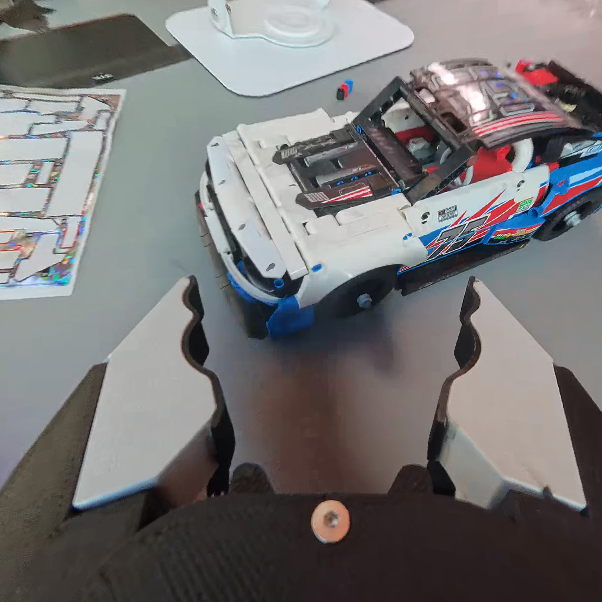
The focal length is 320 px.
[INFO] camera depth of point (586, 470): 5.5cm
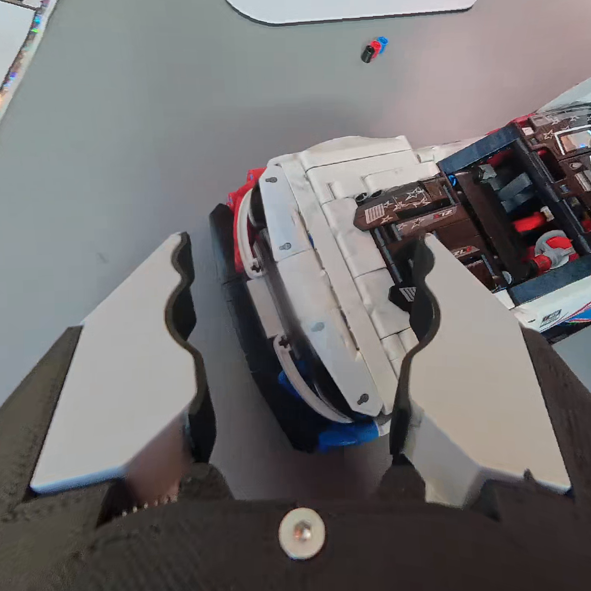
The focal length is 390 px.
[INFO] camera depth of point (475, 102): 26.8cm
